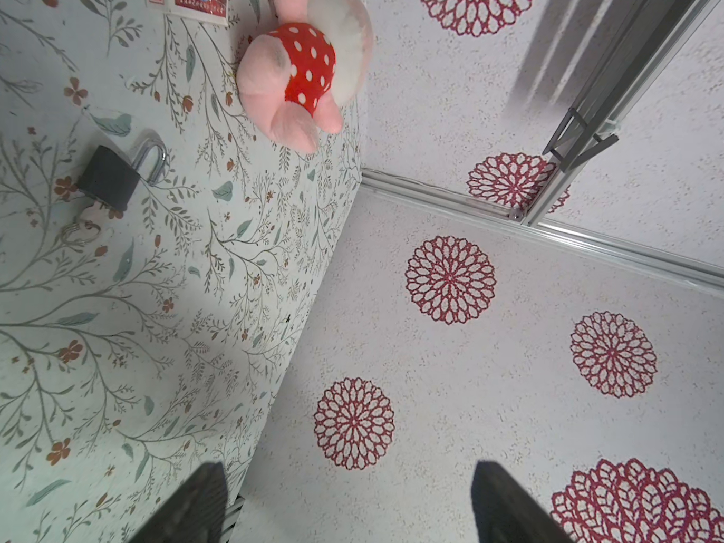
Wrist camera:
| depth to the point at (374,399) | 755 mm |
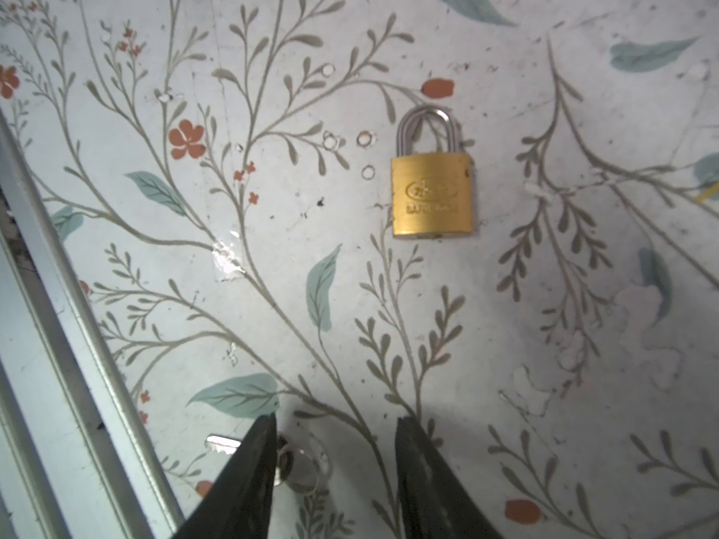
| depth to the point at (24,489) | 107 mm |
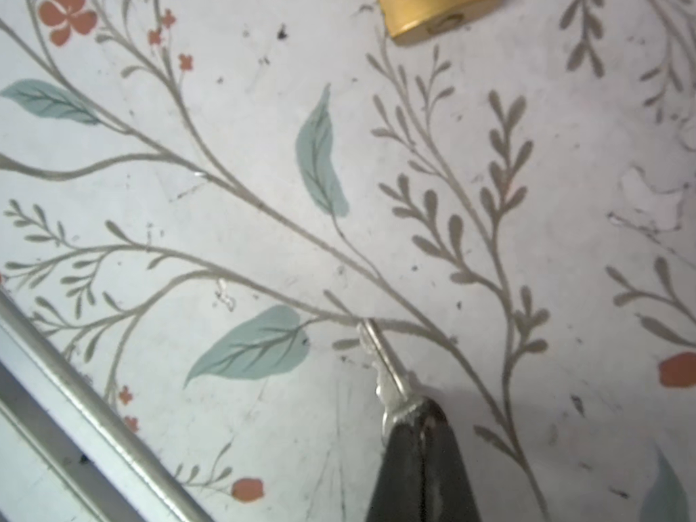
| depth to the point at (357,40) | 100 mm |
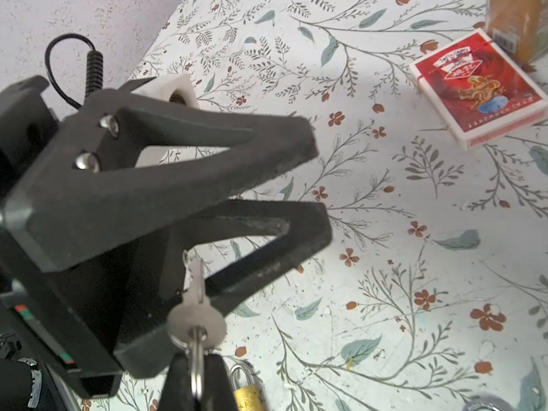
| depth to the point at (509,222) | 292 mm |
